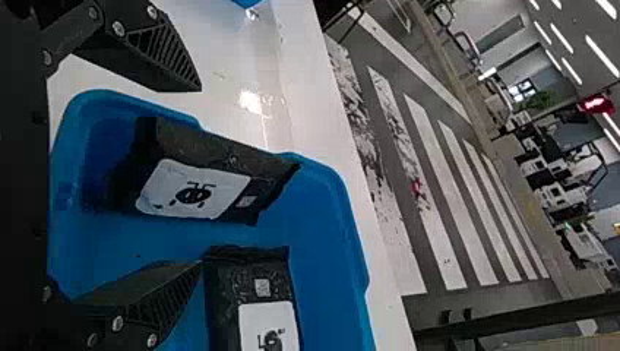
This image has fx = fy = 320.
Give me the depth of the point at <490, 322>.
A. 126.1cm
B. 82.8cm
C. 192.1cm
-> A.
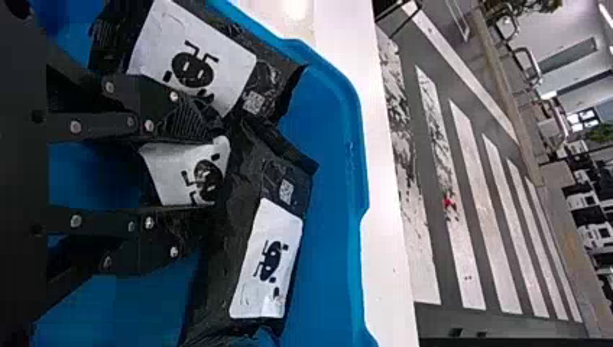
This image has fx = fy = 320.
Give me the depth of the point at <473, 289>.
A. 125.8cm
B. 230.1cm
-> B.
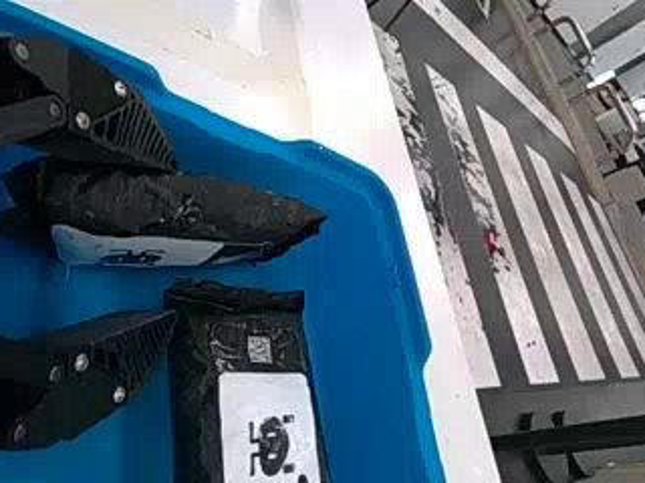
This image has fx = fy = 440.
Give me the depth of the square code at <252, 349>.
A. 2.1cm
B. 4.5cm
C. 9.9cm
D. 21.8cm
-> D.
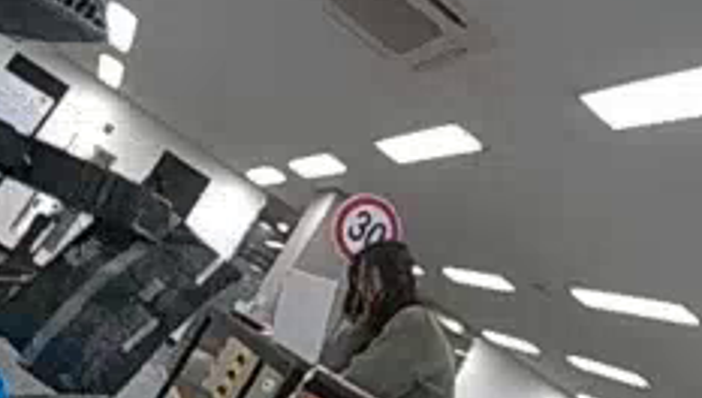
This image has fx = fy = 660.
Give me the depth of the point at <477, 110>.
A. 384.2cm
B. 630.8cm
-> A.
